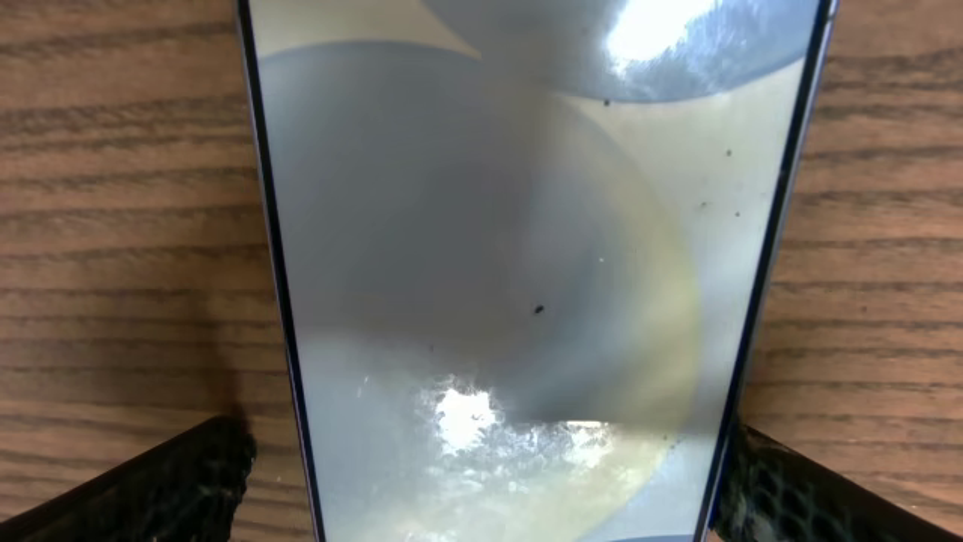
Q: For alignment with the phone at pixel x=530, y=151, how should the TCP move sideways and vertically in the tool frame? A rough figure will do.
A: right 1 cm, up 6 cm
Q: How much distance separates the camera from the phone at pixel x=530, y=151? A rough figure will do.
A: 7 cm
